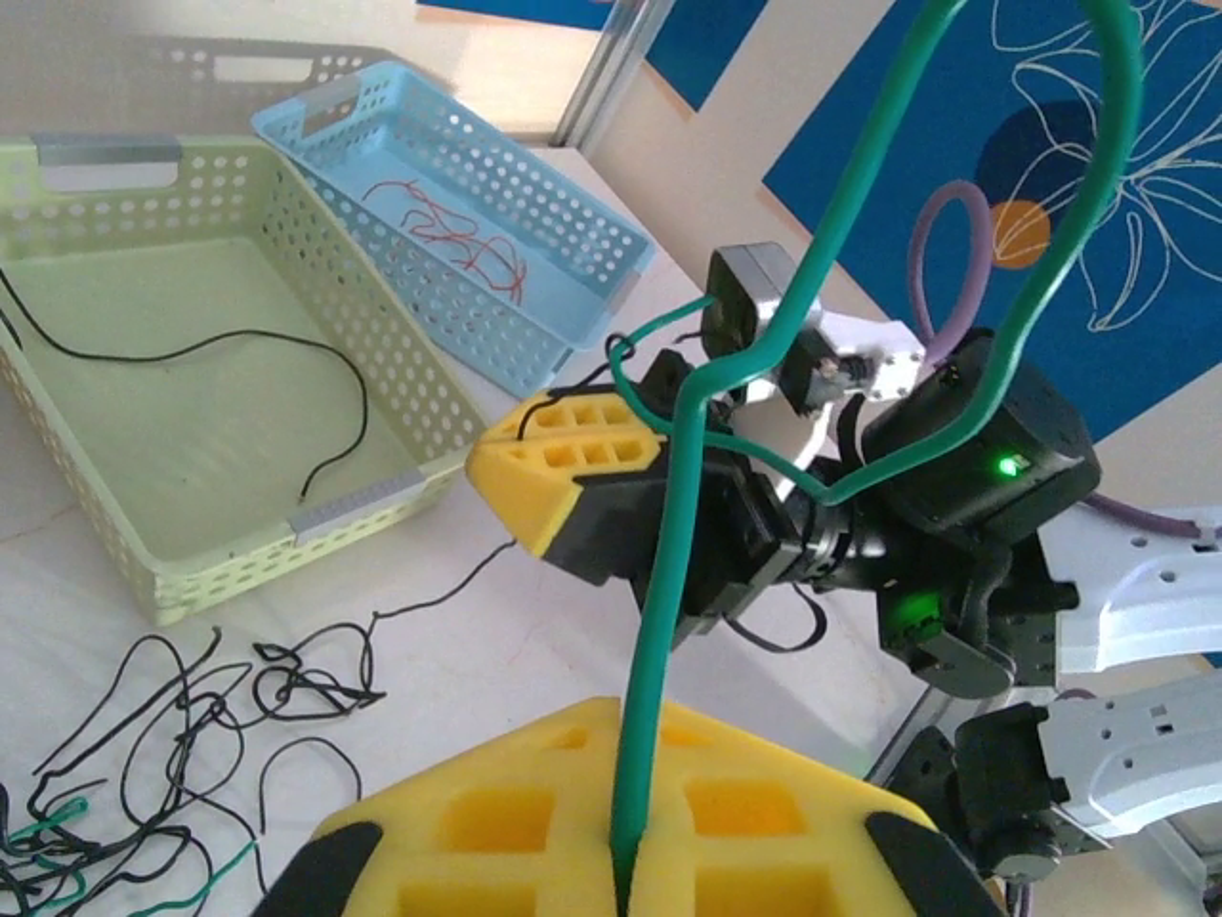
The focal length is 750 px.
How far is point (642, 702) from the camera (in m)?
0.073
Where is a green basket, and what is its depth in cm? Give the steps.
Pixel: (184, 457)
Endpoints: (85, 137), (334, 549)
Size in the image = √((334 - 85)² + (549 - 137)²) = 481 px
Physical size ≈ 29.1 cm
Distance from the camera = focal length × physical size / size in the image = 750 × 29.1 / 481 = 45.4 cm
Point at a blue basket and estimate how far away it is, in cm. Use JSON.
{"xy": [516, 268], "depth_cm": 70.9}
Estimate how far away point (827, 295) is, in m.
0.799
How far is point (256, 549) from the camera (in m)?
0.353
